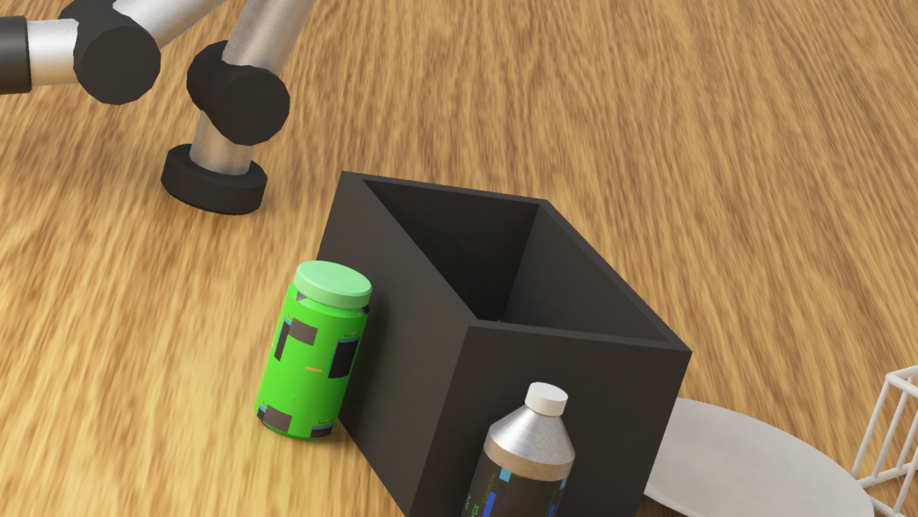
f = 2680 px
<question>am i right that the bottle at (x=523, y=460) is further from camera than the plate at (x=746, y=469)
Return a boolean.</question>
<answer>false</answer>
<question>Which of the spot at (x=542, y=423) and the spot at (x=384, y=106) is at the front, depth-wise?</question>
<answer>It looks like the spot at (x=542, y=423) is nearer.</answer>
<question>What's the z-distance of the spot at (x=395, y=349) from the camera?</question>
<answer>Somewhere near 2.15 m.</answer>
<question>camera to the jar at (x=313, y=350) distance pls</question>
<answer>It's 2.14 m away.</answer>
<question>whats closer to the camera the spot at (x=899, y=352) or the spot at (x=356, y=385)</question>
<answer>The spot at (x=356, y=385) is in front.</answer>
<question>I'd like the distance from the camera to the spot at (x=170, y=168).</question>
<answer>That's 2.61 m.</answer>
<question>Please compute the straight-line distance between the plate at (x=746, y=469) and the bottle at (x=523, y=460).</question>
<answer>Around 0.42 m.</answer>
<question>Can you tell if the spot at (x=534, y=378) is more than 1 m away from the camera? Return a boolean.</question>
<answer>true</answer>
